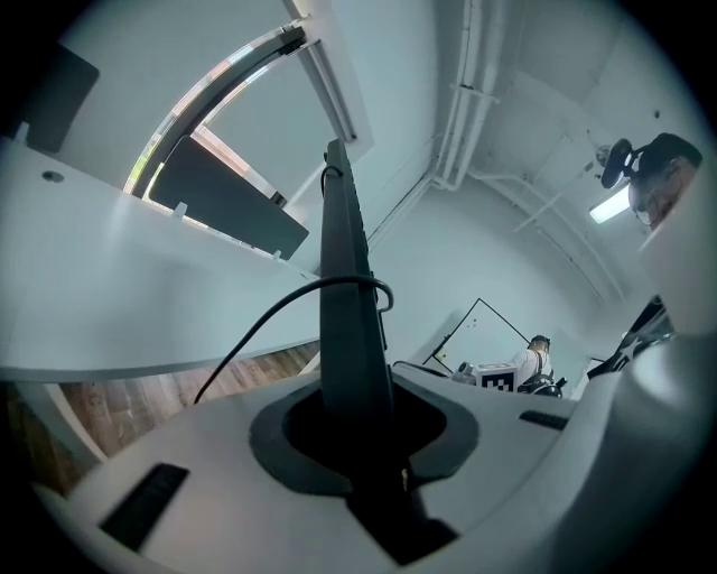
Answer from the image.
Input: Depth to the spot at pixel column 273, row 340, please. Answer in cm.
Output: 36.3
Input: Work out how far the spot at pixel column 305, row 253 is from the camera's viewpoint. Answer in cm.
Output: 122.7
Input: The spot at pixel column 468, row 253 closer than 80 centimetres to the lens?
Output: no
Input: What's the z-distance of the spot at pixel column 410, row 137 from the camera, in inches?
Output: 45.4
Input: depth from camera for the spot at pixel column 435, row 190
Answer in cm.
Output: 216.7
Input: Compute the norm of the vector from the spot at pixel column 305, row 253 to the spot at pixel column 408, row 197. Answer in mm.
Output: 1537
